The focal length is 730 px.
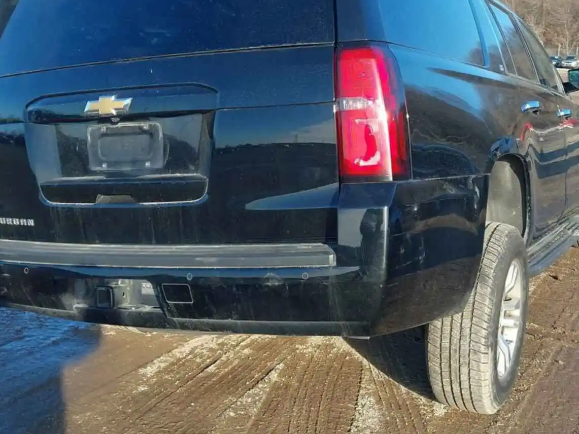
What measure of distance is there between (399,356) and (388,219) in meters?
1.72

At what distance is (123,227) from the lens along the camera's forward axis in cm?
275

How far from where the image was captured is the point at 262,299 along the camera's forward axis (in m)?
2.51

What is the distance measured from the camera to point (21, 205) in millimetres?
2953

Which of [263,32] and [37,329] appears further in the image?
[37,329]

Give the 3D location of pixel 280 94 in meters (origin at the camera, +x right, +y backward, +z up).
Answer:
(-0.03, -2.48, 0.42)

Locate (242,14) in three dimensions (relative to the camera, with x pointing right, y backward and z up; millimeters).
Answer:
(-172, -2645, 746)

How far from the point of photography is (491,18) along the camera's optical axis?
413cm

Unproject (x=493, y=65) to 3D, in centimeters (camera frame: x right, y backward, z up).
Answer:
(107, -370, 79)

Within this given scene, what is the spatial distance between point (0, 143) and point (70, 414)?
4.11 ft

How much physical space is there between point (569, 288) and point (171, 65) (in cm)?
355

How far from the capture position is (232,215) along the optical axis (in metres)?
2.56

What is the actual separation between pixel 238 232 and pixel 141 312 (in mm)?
496

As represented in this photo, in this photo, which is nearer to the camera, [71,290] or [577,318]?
[71,290]

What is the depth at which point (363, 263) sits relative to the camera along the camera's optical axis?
2400mm

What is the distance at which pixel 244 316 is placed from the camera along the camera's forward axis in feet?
8.43

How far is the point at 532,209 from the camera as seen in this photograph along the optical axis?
3720mm

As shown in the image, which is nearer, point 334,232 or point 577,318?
point 334,232

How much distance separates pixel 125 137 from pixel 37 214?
52 cm

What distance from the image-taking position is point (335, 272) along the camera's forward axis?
2425mm

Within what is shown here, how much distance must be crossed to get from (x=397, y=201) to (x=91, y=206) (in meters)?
1.17
